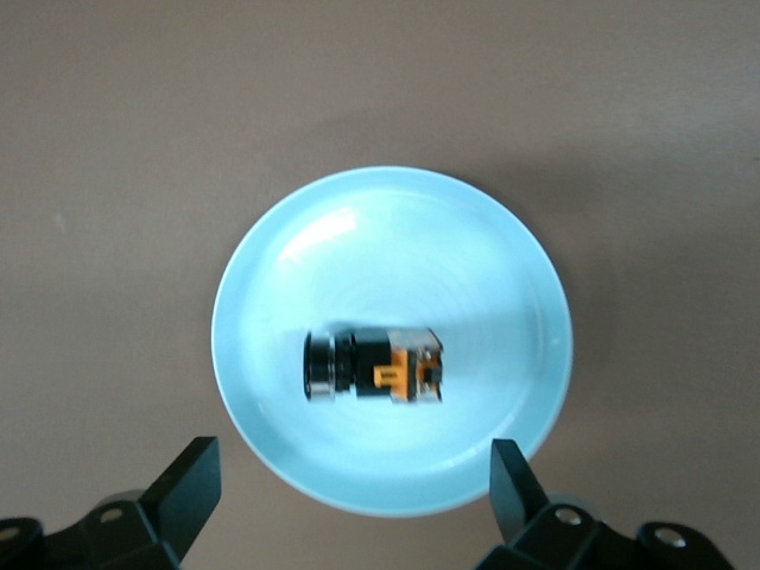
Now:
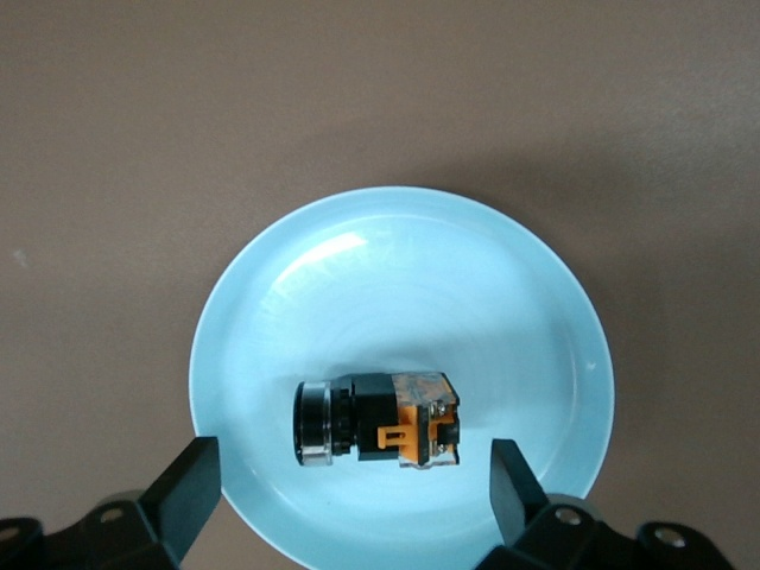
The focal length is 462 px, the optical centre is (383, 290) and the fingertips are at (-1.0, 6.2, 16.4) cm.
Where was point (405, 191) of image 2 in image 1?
[402, 171]
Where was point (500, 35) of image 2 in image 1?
[486, 39]
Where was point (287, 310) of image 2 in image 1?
[297, 272]
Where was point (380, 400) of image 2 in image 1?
[376, 346]
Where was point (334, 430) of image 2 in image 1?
[337, 373]
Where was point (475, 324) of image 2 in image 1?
[459, 290]
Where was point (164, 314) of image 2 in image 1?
[188, 275]
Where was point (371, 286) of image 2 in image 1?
[370, 253]
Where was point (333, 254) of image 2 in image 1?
[337, 225]
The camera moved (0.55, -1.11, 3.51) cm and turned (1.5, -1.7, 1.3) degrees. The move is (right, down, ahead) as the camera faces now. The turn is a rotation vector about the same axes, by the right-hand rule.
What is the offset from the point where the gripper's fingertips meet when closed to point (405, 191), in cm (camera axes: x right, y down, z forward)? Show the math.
In image 1: (402, 171)
Lens distortion: small
Without the rotation = (402, 171) rotated by (-1.5, 1.7, -1.3) degrees = (413, 183)
Shift in x = 413 - 405 = 8 px, too small to triangulate
Depth: about 18.7 cm
Right of the camera = (x - centre x) * depth / focal length = (405 - 383) * 18.7 / 462 = 0.9 cm
Down from the camera = (y - centre y) * depth / focal length = (191 - 290) * 18.7 / 462 = -4.0 cm
From the fingertips = (right, down, depth) - fingertips = (0.9, -4.0, 18.7) - (-1.0, 6.2, 16.4) = (1.9, -10.2, 2.3) cm
Is that point where the fingertips would close? no
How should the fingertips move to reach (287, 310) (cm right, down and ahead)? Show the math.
In image 1: (297, 272)
Lens distortion: small
Without the rotation = (297, 272) rotated by (-1.5, 1.7, -1.3) degrees = (311, 286)
Shift in x = 311 - 287 = 24 px
Pixels from centre = 311 - 383 = -72 px
Depth = (focal length * move right - pixels from centre * move ahead) / shift = (462 * 0.55 - (-72) * 3.51) / 24 = (254.1 - (-252.72)) / 24 = 506.82 / 24 = 21.1 cm
Right of the camera = (x - centre x) * depth / focal length = (287 - 383) * 21.1 / 462 = -4.4 cm
Down from the camera = (y - centre y) * depth / focal length = (310 - 290) * 21.1 / 462 = 0.9 cm
From the fingertips = (right, down, depth) - fingertips = (-4.4, 0.9, 21.1) - (-1.0, 6.2, 16.4) = (-3.4, -5.3, 4.7) cm
Is that point where the fingertips would close? no
